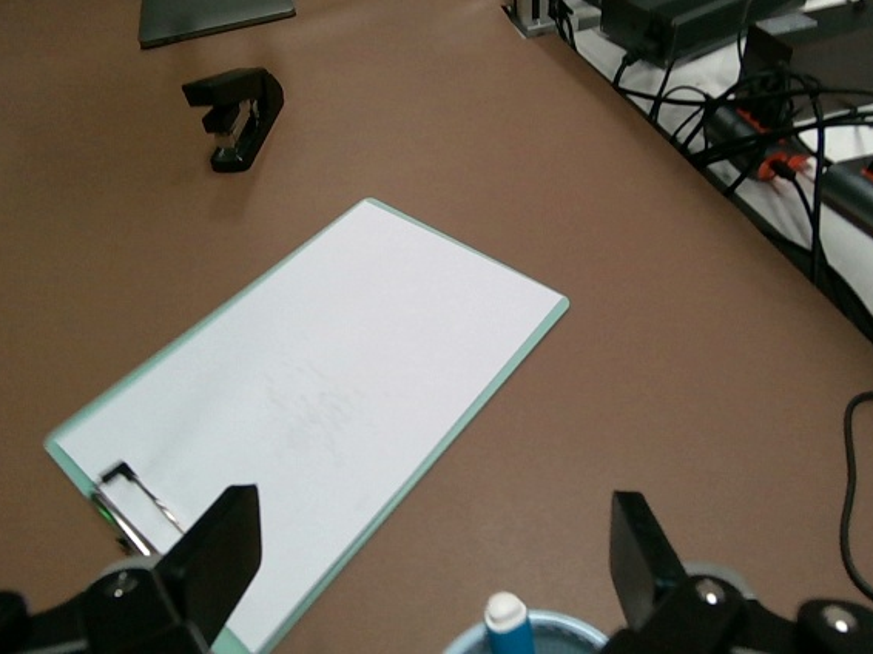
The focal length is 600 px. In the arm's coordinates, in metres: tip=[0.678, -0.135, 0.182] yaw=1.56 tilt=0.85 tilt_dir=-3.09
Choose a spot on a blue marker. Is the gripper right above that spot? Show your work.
Blue marker: pixel (505, 616)
Going straight down, the gripper lands at: (486, 647)
Error right in the image: about 0.014 m
Error up in the image: about -0.013 m (measured parallel to the ground, though from here the point appears above the landing spot)
Image right, in the arm's axes = (cos(yaw), sin(yaw)) = (cos(1.56), sin(1.56)) = (0.011, 1.000)
Image up, in the arm's axes = (-sin(yaw), cos(yaw)) = (-1.000, 0.011)
Move = error right * image right + error up * image up = 0.014 * (0.011, 1.000) + (-0.013) * (-1.000, 0.011) = (0.013, 0.014) m
New position = tip + move = (0.678, -0.135) + (0.013, 0.014) = (0.691, -0.121) m
Length of the move = sqrt(0.013^2 + 0.014^2) = 0.019 m
Lined up (within 0.02 m)? 0.019 < 0.02, so yes
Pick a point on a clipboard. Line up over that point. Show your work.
Clipboard: pixel (327, 384)
Going straight down, the gripper lands at: (486, 647)
Error right in the image: about -0.107 m
Error up in the image: about 0.162 m
Image right, in the arm's axes = (cos(yaw), sin(yaw)) = (cos(1.56), sin(1.56)) = (0.011, 1.000)
Image up, in the arm's axes = (-sin(yaw), cos(yaw)) = (-1.000, 0.011)
Move = error right * image right + error up * image up = -0.107 * (0.011, 1.000) + 0.162 * (-1.000, 0.011) = (-0.163, -0.105) m
New position = tip + move = (0.678, -0.135) + (-0.163, -0.105) = (0.515, -0.240) m
Length of the move = sqrt((-0.163)^2 + (-0.105)^2) = 0.194 m
Lined up already (within 0.02 m)? 0.194 >= 0.02, so no
